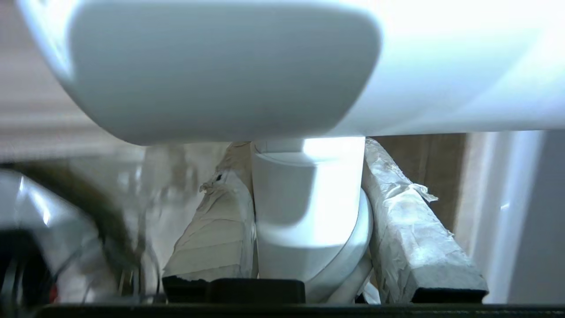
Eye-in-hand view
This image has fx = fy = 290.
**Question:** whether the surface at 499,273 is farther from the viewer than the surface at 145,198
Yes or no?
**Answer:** No

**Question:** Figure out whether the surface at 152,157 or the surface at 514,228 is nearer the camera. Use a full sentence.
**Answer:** When the surface at 514,228 and the surface at 152,157 are compared by distance to the camera, the closer is the surface at 514,228.

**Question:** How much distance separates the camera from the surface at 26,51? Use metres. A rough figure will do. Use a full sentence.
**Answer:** The distance between the lens and the surface at 26,51 is 0.42 m.

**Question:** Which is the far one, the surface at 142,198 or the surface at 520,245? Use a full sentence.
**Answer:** Comparing the surface at 142,198 with the surface at 520,245, the object at greater depth is the surface at 142,198.

